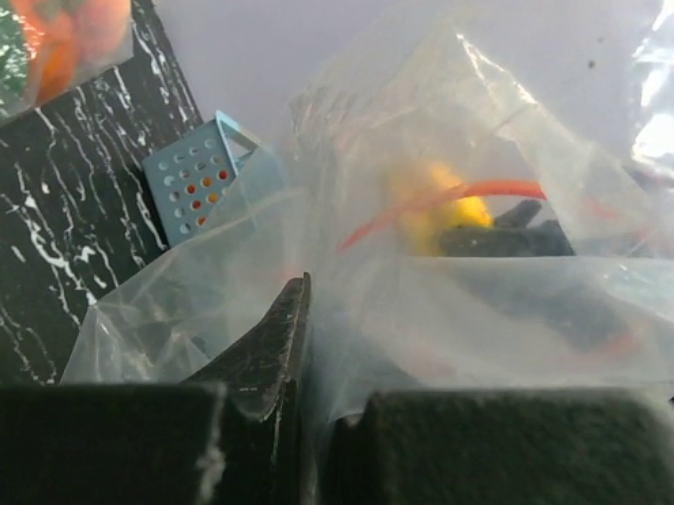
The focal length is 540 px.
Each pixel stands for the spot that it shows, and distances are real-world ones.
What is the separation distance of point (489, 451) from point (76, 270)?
0.333 metres

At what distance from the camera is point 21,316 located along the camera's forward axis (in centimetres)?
26.2

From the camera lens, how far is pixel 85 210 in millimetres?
353

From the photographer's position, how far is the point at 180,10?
759 millimetres

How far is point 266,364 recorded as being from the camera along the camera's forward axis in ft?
0.286

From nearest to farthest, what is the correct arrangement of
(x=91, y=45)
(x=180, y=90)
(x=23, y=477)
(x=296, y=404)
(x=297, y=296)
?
(x=23, y=477) → (x=296, y=404) → (x=297, y=296) → (x=91, y=45) → (x=180, y=90)

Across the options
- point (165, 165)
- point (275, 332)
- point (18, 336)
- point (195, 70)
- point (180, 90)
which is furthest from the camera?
point (195, 70)

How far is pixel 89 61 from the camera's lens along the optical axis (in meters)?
0.344

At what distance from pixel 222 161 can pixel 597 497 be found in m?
0.434

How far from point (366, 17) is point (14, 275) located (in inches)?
24.75

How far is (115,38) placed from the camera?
357mm

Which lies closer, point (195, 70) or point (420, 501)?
point (420, 501)

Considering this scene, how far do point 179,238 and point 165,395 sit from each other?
435mm

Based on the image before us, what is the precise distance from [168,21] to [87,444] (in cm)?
84.5

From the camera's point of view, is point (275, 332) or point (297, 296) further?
point (297, 296)

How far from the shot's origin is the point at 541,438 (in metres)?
0.032

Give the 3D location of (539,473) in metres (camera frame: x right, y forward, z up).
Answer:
(0.011, 0.031, -0.013)

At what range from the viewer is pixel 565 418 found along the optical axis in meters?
0.033

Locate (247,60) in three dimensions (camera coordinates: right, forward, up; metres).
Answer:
(-0.132, 0.762, 0.281)

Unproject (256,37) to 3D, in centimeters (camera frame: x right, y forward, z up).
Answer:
(-11.7, 75.8, 31.3)

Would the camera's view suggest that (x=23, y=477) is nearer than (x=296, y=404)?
Yes

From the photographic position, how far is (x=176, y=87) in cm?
64.6
